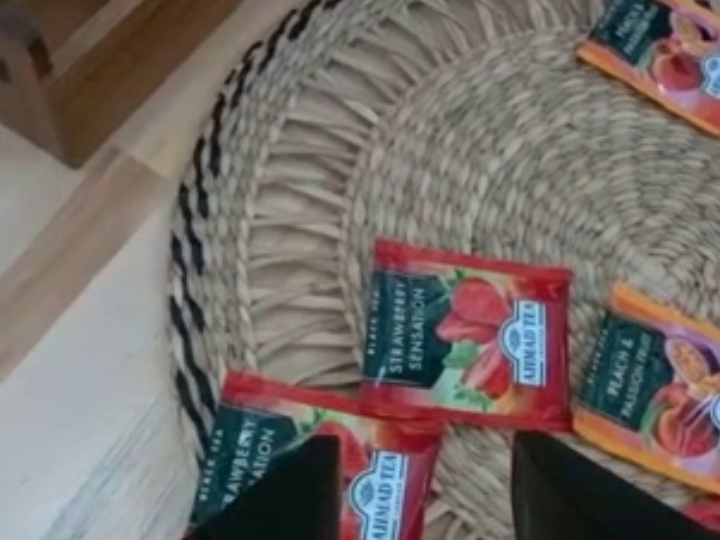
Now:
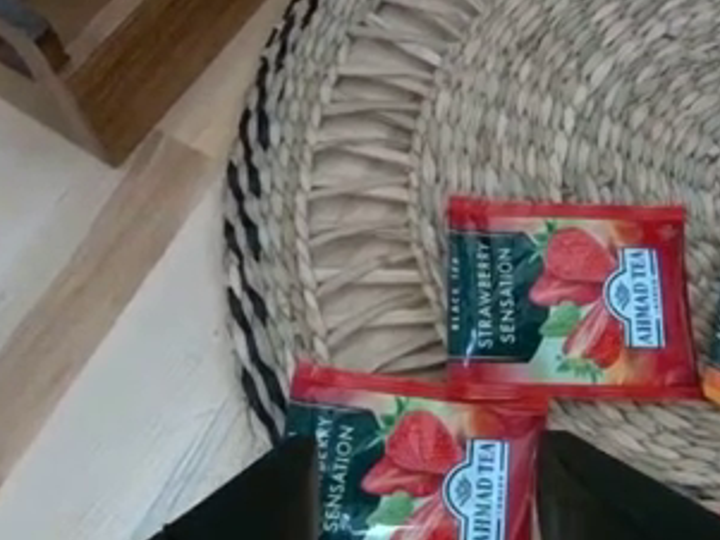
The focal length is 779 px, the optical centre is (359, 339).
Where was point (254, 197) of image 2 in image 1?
[202, 217]
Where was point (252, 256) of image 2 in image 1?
[195, 271]
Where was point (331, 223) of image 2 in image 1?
[268, 249]
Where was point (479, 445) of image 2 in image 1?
[383, 456]
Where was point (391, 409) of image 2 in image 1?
[308, 418]
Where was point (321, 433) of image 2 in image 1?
[246, 434]
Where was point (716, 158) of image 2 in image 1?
[600, 233]
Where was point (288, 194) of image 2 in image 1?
[233, 219]
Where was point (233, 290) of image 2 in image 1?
[174, 299]
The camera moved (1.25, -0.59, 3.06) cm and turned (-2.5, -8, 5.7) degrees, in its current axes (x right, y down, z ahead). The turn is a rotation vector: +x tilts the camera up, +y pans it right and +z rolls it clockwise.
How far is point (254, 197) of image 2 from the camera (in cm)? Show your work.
In image 1: (202, 217)
Lens distortion: small
Corrected for the turn = (202, 217) rotated by (2.5, 8, -5.7) degrees = (299, 195)
Parallax in x = 299 - 254 = 45 px
Pixels from centre = 299 - 359 = -60 px
Depth = (focal length × move right - pixels from centre × move ahead) / parallax = (779 × 1.25 - (-60) × 3.06) / 45 = (973.75 - (-183.6)) / 45 = 1157.35 / 45 = 25.7 cm
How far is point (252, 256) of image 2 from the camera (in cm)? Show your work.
In image 1: (195, 271)
Lens distortion: small
Corrected for the turn = (195, 271) rotated by (2.5, 8, -5.7) degrees = (298, 249)
Parallax in x = 298 - 252 = 46 px
Pixels from centre = 298 - 359 = -61 px
Depth = (focal length × move right - pixels from centre × move ahead) / parallax = (779 × 1.25 - (-61) × 3.06) / 46 = (973.75 - (-186.66)) / 46 = 1160.41 / 46 = 25.2 cm
